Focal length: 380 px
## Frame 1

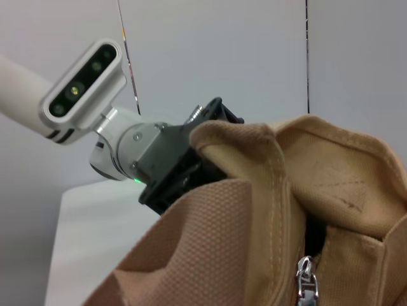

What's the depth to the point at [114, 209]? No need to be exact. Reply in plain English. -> I'd say 71 cm.
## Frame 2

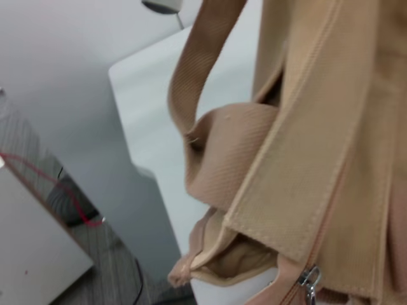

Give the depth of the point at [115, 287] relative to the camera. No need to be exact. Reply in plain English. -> Estimated at 134 cm.
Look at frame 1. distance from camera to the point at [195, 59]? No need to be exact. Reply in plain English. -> It's about 82 cm away.
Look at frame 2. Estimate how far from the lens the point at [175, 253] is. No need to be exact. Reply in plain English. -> Looks like 119 cm.
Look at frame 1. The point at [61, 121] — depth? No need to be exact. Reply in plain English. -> Maybe 30 cm.
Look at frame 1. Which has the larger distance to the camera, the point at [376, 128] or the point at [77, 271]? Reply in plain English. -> The farther one is the point at [376, 128].
